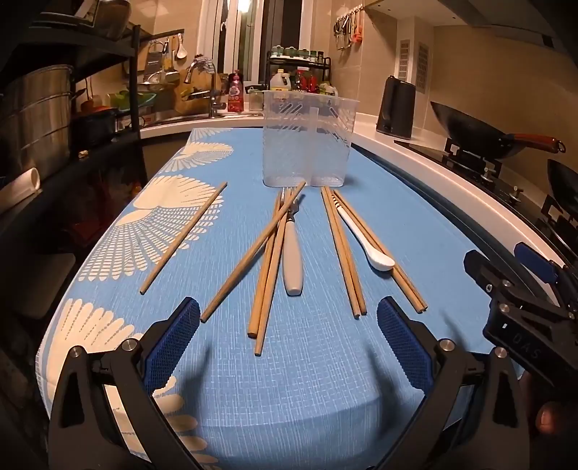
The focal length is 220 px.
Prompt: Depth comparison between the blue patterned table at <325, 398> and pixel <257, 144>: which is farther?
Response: pixel <257, 144>

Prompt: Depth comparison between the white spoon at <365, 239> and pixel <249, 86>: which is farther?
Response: pixel <249, 86>

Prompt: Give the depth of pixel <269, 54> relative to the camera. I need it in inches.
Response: 40.5

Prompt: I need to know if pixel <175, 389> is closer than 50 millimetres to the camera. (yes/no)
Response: no

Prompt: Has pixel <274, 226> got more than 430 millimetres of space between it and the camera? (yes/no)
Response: no

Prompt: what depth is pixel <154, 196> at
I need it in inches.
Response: 11.7

